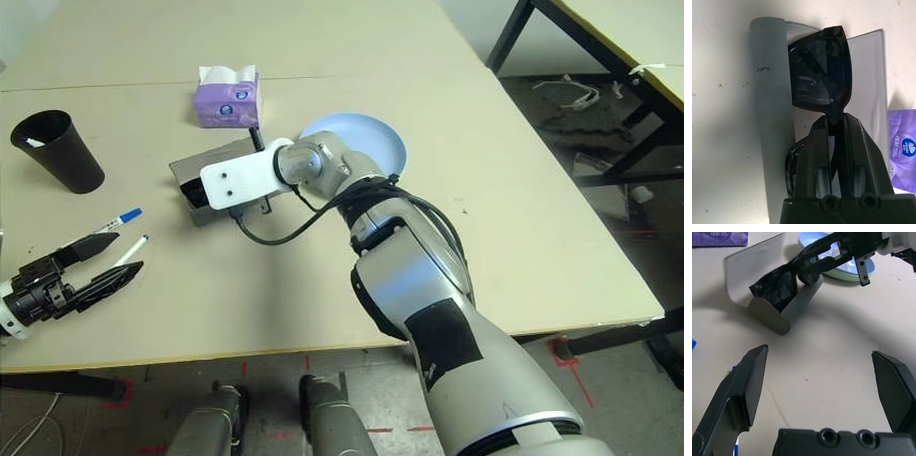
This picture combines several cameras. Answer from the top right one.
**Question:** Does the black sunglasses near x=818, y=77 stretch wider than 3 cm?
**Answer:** yes

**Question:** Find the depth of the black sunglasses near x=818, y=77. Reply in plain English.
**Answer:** The distance from the camera to the black sunglasses near x=818, y=77 is 12.9 cm.

